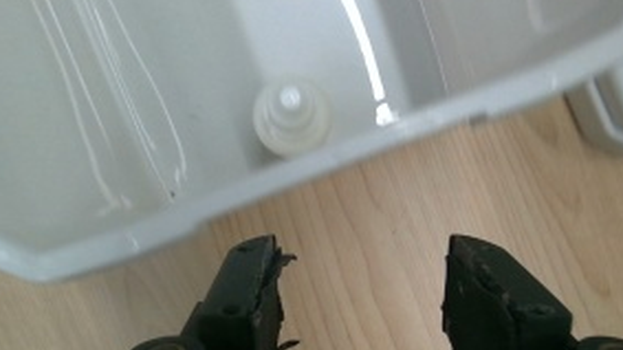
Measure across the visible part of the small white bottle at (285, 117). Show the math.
True size ≈ 3.1 cm
Edges: (255, 128), (328, 104)
Apparent size = √((328 - 255)² + (128 - 104)²) = 77 px
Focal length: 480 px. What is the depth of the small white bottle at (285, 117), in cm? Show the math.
Distance from the camera = focal length × true size / apparent size = 480 × 3.1 / 77 = 19.3 cm
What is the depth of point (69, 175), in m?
0.178
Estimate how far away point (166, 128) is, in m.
0.228
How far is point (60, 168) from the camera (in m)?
0.172
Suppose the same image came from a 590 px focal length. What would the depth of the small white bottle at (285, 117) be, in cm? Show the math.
Distance from the camera = focal length × true size / apparent size = 590 × 3.1 / 77 = 23.8 cm
